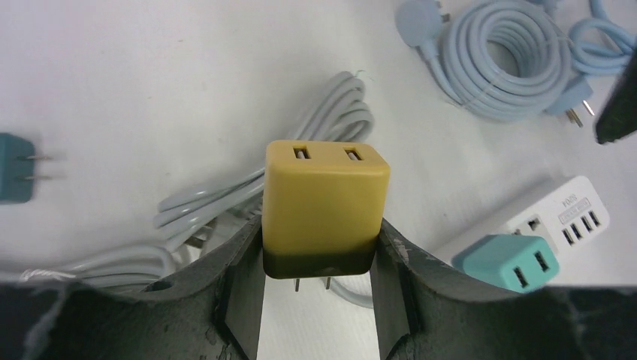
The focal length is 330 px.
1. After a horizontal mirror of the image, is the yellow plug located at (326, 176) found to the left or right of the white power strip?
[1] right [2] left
[1]
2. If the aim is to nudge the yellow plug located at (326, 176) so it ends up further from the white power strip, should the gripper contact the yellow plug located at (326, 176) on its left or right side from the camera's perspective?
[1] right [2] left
[1]
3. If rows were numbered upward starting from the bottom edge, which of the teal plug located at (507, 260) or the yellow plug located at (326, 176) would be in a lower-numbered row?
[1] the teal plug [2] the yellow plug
[1]
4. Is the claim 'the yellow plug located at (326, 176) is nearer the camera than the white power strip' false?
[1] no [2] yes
[1]
